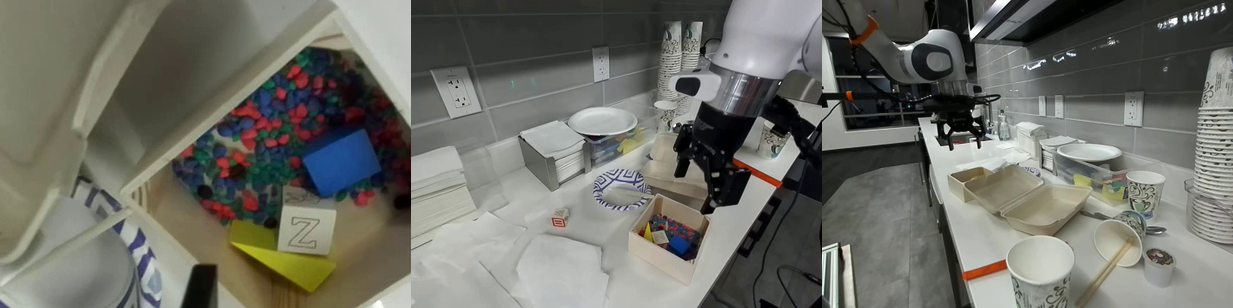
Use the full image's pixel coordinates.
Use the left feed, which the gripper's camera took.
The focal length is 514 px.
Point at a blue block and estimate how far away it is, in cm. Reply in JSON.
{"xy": [342, 162], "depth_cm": 27.6}
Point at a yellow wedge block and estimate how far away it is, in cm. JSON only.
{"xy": [288, 260], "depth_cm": 29.9}
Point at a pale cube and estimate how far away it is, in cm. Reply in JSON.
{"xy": [305, 230], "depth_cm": 28.7}
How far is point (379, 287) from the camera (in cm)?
27.6
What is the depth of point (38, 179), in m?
0.245
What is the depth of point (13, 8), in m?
0.233
